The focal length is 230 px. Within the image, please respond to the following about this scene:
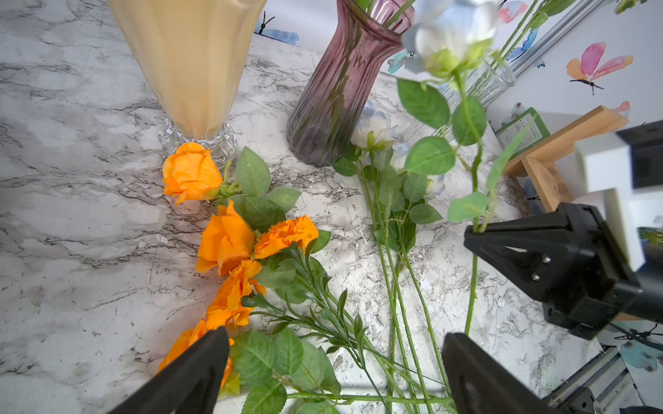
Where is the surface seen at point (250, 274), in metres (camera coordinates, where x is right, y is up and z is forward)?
(-0.083, -0.059, 0.229)

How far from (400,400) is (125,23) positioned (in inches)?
16.76

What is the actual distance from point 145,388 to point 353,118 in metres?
0.31

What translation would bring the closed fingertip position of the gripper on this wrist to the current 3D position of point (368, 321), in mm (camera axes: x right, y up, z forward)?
(47, -93, 230)

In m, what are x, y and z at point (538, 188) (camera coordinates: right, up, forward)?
(0.477, 0.050, 0.545)

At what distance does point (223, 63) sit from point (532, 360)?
633 mm

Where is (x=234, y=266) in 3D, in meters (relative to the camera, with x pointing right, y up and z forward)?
(-0.109, -0.057, 0.254)

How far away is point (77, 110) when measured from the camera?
27.5cm

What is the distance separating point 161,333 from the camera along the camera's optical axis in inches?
9.16

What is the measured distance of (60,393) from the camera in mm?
193

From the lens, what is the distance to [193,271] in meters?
0.26

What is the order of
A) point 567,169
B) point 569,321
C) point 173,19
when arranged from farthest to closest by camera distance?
1. point 567,169
2. point 569,321
3. point 173,19

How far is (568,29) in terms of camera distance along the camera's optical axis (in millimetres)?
595

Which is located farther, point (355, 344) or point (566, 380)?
point (566, 380)

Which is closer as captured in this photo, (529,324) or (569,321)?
(569,321)

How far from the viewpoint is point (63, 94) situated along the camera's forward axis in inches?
10.84

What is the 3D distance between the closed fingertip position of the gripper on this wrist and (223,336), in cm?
4.8

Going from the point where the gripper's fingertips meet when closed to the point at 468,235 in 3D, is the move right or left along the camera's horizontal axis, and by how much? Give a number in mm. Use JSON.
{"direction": "right", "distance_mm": 129}

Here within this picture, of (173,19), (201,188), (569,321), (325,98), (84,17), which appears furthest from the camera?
(84,17)

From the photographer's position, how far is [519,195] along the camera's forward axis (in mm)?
634

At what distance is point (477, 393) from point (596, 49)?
2.874ft

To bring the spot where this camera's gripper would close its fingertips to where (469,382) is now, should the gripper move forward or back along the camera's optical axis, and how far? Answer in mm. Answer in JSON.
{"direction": "back", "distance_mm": 17}

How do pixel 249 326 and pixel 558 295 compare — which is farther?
pixel 249 326

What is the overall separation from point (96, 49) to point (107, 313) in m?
0.33

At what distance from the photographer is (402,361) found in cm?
32.3

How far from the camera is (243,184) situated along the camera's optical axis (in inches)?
11.05

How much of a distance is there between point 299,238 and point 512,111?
2.715 feet
